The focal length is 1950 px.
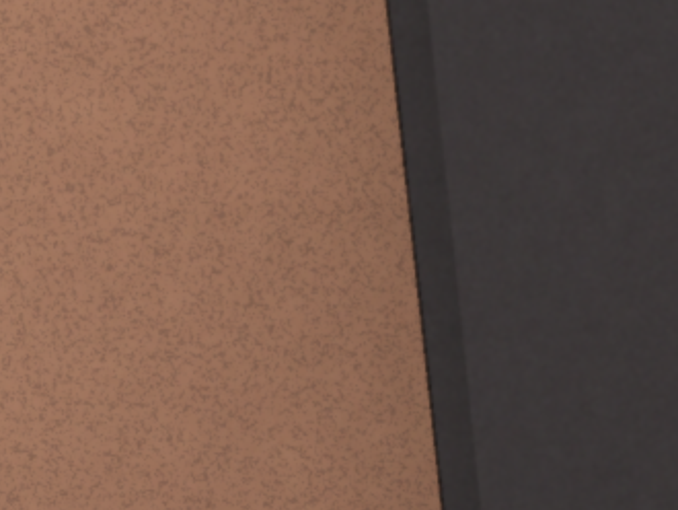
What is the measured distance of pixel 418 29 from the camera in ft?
1.135

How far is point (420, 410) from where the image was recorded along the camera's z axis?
0.441 m

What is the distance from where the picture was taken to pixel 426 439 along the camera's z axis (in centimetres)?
44.3

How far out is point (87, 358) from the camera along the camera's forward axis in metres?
0.454

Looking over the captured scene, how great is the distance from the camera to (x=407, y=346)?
438 mm

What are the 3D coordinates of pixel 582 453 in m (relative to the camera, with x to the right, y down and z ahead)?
(0.043, 0.035, 0.345)

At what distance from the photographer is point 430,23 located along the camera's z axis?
1.084ft

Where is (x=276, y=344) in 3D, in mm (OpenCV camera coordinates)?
(-14, 20, 444)

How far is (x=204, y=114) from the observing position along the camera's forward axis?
0.433 m

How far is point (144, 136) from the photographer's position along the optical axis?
437 millimetres

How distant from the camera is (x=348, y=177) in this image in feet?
1.411
